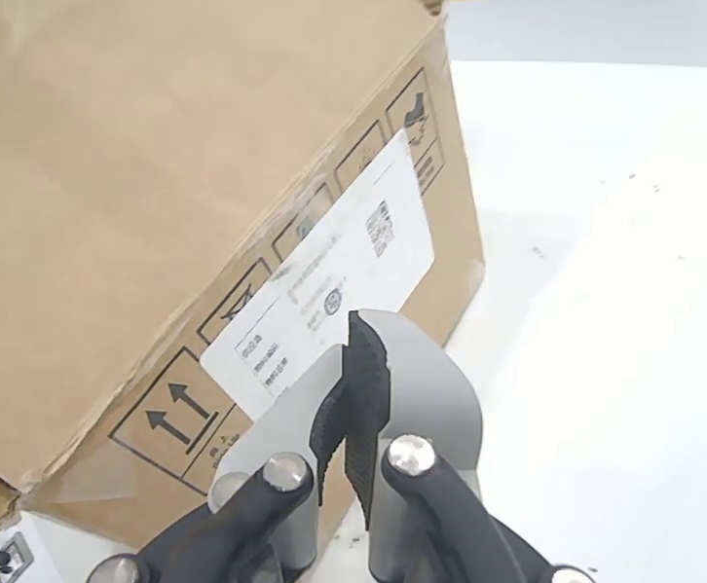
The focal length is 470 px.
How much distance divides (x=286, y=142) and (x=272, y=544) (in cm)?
13.0

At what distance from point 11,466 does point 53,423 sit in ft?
0.048

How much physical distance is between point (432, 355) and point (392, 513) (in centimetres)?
3.7

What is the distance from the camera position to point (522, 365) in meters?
0.253

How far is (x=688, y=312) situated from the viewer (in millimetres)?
241

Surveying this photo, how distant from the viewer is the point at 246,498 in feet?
0.249

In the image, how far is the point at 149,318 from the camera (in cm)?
13.6

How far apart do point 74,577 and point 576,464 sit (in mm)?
299

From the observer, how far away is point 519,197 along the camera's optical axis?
34.3 cm

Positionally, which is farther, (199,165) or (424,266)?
(424,266)

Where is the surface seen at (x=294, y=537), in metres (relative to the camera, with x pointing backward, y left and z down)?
(-0.078, 0.011, 0.044)

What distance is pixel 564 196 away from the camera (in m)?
0.328

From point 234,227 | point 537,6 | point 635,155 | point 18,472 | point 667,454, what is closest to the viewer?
point 18,472

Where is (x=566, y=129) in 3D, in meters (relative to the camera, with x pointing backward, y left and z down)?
(-0.373, -0.165, -0.128)

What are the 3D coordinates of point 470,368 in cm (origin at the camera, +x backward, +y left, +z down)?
(-26.3, -6.5, 4.3)

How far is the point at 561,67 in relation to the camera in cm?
43.4

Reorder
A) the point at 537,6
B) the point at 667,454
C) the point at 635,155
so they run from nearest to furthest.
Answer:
the point at 667,454, the point at 635,155, the point at 537,6

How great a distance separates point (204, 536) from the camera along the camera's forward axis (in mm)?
68

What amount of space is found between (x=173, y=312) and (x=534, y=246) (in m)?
0.243

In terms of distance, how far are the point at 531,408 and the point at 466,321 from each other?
70mm

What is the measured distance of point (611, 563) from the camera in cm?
17.8

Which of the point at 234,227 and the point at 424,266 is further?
the point at 424,266

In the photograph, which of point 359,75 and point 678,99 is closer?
point 359,75
